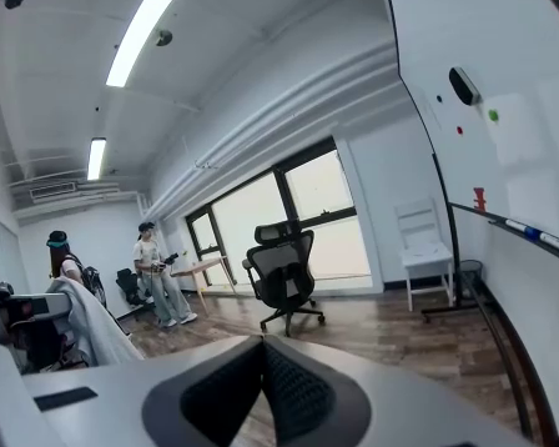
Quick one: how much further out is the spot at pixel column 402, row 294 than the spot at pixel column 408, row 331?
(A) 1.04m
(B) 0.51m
B
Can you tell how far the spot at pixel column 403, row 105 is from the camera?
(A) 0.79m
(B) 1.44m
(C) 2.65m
B
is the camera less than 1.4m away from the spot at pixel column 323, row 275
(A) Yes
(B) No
B
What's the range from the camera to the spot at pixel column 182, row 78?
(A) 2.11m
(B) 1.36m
A
